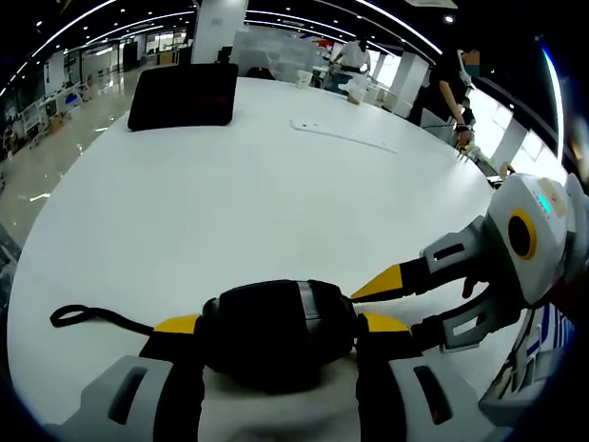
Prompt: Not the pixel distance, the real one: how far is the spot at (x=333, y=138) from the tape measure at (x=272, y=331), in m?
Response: 0.423

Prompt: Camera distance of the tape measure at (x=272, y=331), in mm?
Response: 69

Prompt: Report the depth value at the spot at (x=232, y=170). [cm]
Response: 25.8

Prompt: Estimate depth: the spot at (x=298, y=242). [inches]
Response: 8.2

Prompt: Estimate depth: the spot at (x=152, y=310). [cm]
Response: 12.4

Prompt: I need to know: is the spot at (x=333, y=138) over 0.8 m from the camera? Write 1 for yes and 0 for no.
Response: 0

